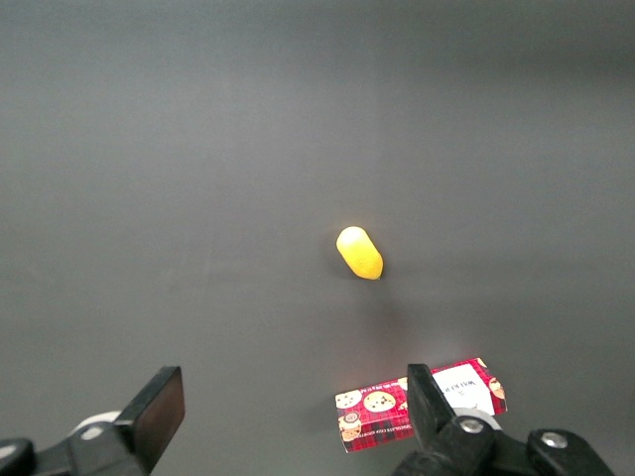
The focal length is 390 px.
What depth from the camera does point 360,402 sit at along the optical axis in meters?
0.59

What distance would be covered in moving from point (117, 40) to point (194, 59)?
107mm

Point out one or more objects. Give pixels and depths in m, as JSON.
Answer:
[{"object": "long red cookie box", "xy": [382, 415], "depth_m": 0.562}]

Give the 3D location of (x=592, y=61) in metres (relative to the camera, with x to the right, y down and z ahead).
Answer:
(0.386, -0.257, 0.542)

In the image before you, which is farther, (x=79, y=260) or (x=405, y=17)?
(x=79, y=260)

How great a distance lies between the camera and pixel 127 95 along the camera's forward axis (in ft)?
1.77

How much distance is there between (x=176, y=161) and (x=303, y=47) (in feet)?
0.79

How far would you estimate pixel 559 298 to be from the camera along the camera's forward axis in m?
0.60

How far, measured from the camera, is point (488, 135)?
1.826 feet

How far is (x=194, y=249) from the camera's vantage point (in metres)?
0.58

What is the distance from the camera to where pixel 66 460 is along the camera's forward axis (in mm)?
91

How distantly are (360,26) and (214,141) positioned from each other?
0.26 meters

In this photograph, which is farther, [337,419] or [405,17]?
[337,419]

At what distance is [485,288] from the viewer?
59.6 centimetres

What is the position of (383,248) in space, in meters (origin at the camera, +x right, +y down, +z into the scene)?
(0.096, 0.008, 0.583)

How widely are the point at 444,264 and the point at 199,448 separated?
502mm

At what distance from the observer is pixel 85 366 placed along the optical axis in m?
0.61
